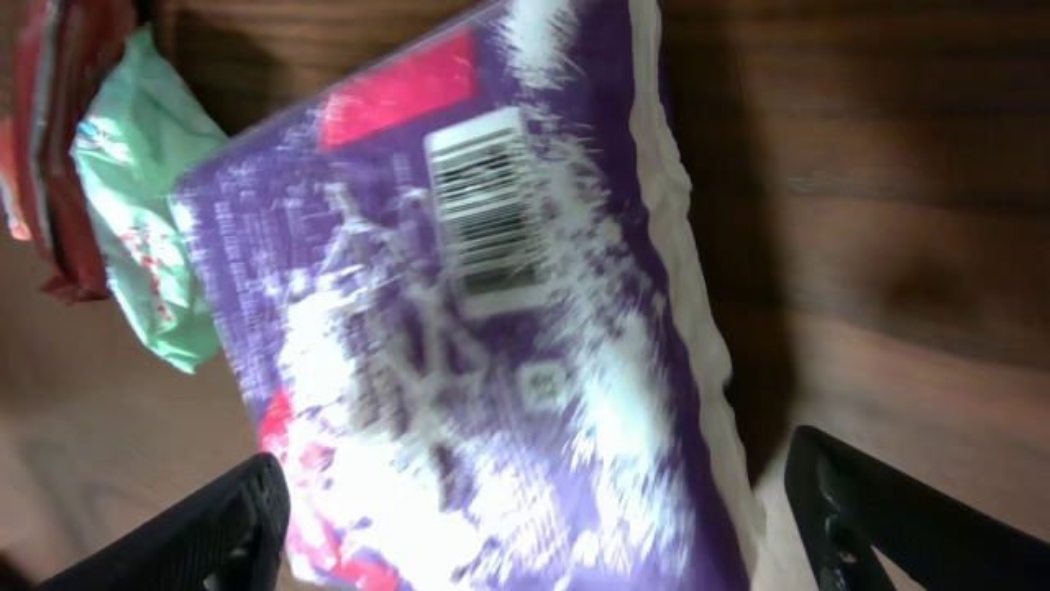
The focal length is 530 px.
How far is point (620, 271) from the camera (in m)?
0.086
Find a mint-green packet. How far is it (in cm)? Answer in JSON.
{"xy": [148, 132], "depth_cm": 16.5}
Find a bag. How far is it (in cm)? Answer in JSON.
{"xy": [443, 251], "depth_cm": 9.4}
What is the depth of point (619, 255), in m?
0.086
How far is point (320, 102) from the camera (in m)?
0.104
